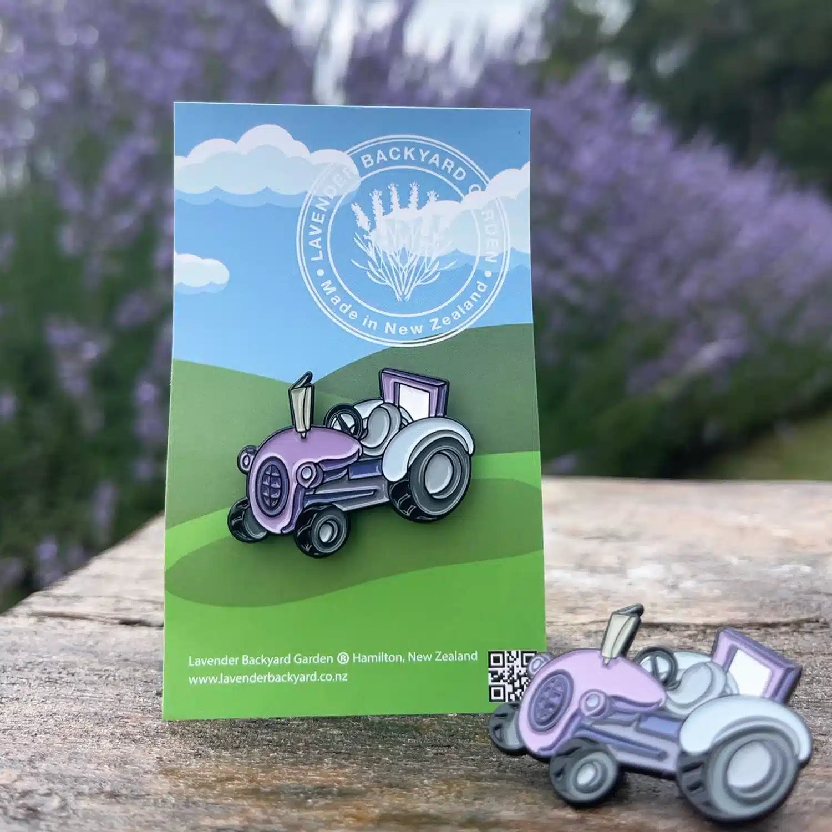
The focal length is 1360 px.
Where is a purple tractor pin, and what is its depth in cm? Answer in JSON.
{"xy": [663, 721], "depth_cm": 15.6}
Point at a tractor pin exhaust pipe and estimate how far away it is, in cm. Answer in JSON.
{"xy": [302, 404], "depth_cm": 18.0}
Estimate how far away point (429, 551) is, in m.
0.18
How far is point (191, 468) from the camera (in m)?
0.18
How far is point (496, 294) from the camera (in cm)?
18.5
